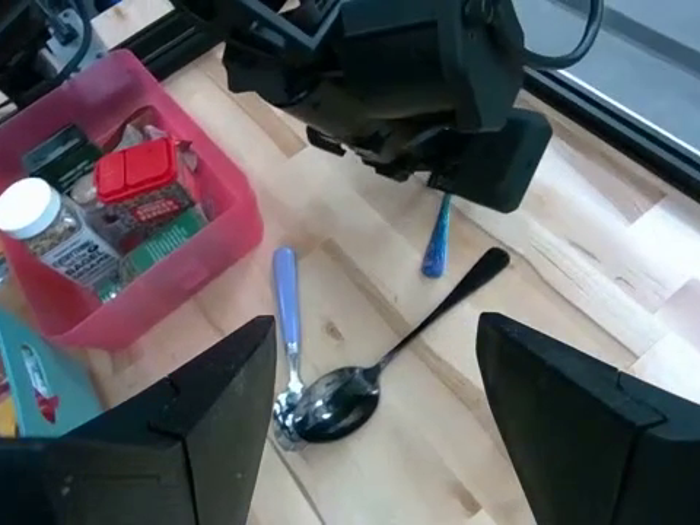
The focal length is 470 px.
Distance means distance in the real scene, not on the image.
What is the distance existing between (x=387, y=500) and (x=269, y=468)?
3.32 inches

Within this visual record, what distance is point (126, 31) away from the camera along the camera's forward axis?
0.586 m

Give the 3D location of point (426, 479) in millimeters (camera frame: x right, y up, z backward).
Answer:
(50, -142, -313)

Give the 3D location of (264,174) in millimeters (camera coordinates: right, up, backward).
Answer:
(-81, 84, -451)

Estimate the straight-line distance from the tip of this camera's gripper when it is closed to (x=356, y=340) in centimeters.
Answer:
25.8

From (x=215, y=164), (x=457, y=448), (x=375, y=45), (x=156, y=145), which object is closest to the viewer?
(x=375, y=45)

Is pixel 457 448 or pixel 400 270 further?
pixel 400 270

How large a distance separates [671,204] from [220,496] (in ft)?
1.338

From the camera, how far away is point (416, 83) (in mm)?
207

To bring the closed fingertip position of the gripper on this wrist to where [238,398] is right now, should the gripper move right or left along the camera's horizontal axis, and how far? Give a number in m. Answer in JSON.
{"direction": "left", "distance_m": 0.027}

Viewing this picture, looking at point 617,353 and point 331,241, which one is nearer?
point 617,353

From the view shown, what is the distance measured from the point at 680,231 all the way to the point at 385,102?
27.4cm

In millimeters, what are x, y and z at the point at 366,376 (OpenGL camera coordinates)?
(12, -81, -339)

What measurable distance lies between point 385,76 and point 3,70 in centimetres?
40.4

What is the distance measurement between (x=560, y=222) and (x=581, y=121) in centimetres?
10.2

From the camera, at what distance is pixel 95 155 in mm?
410

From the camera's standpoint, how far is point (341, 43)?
0.215 meters

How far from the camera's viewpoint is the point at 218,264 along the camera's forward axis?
0.398m

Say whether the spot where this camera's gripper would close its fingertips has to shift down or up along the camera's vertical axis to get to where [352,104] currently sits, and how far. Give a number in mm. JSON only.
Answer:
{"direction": "up", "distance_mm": 100}

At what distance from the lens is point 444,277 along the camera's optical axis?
0.375 meters

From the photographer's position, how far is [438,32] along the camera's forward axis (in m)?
0.193

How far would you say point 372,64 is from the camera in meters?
0.213

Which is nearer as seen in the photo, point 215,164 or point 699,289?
point 699,289

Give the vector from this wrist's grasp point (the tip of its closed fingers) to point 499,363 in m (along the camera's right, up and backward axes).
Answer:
(0.024, -0.004, 0.004)

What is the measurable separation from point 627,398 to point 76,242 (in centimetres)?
38.8

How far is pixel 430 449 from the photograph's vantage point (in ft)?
1.054

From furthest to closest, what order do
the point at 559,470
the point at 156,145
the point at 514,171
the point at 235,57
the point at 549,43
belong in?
the point at 549,43
the point at 156,145
the point at 514,171
the point at 235,57
the point at 559,470
